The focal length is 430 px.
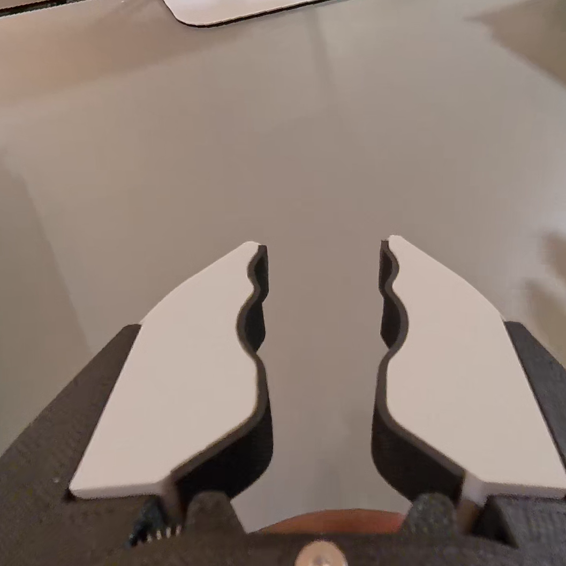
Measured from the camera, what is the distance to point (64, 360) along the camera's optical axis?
22.5cm

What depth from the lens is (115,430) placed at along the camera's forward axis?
74 mm

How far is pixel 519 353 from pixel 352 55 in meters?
0.363

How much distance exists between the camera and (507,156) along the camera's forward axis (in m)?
0.286

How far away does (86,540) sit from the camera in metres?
0.060

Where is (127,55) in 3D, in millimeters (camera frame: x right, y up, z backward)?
(-131, 198, -389)

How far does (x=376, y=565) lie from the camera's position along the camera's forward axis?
1.96 inches

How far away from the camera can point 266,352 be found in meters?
0.218

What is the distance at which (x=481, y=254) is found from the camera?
24.1cm

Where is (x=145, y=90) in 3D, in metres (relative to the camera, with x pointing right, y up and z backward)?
(-0.106, 0.154, -0.356)

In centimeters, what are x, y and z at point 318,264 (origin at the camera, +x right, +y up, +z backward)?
(2.3, 1.1, -24.6)

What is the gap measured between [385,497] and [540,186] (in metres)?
0.220

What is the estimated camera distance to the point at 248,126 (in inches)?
12.73

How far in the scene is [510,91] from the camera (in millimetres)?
329
